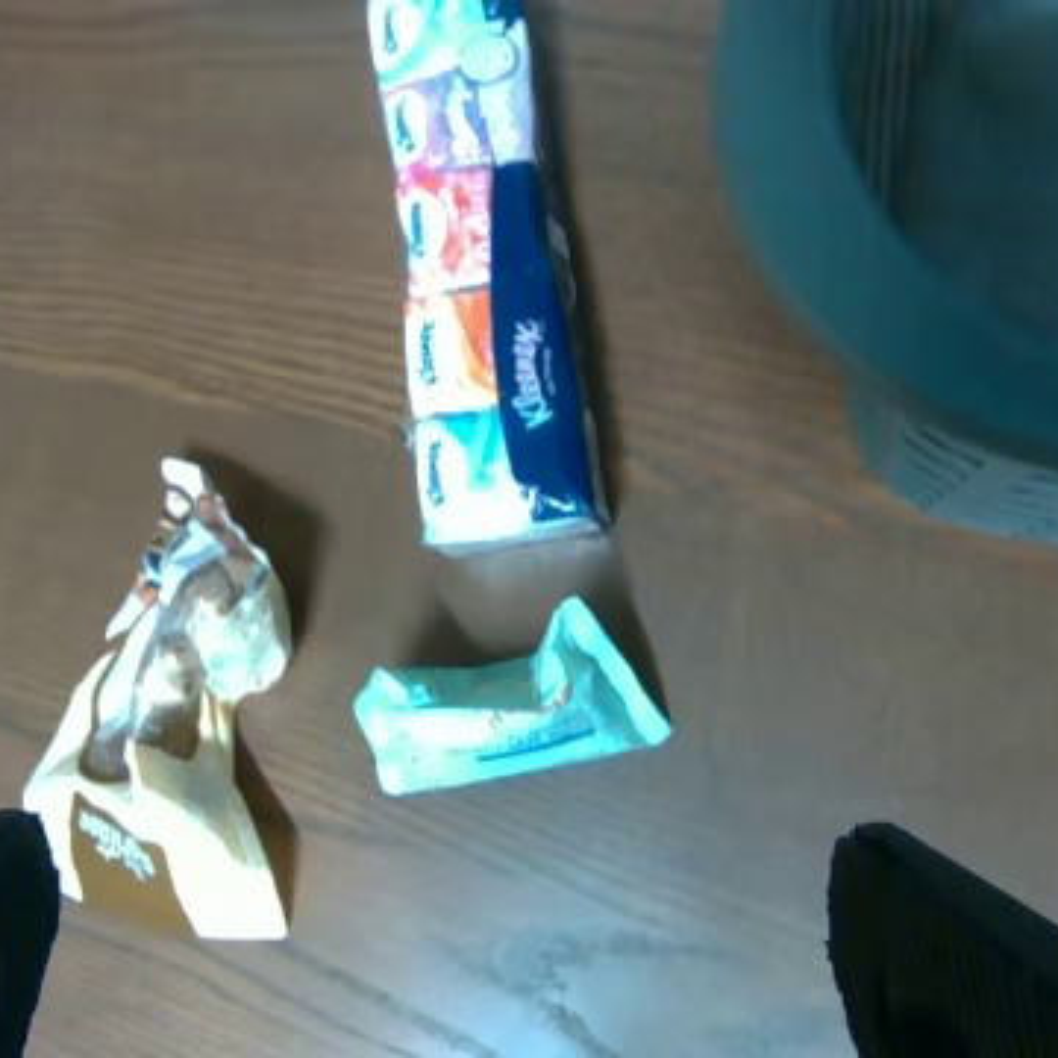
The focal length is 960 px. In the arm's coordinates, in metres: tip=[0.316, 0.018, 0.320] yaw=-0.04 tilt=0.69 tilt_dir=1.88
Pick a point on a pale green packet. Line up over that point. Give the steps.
Pale green packet: pixel (530, 715)
Where the gripper would land: (646, 749)
Error right in the picture ≈ -0.042 m
Error up in the picture ≈ 0.013 m
Picture right, in the arm's axes = (cos(yaw), sin(yaw)) = (cos(-0.04), sin(-0.04)) = (0.999, -0.040)
Picture up, in the arm's axes = (-sin(yaw), cos(yaw)) = (0.040, 0.999)
Move = error right × picture right + error up × picture up = -0.042 × (0.999, -0.040) + 0.013 × (0.040, 0.999) = (-0.041, 0.015) m
Goal = tip + move = (0.316, 0.018) + (-0.041, 0.015) = (0.275, 0.033) m
Length of the move = √((-0.041)² + 0.015²) = 0.044 m
Lined up before moving (within 0.02 m)? 0.044 ≥ 0.02, so no
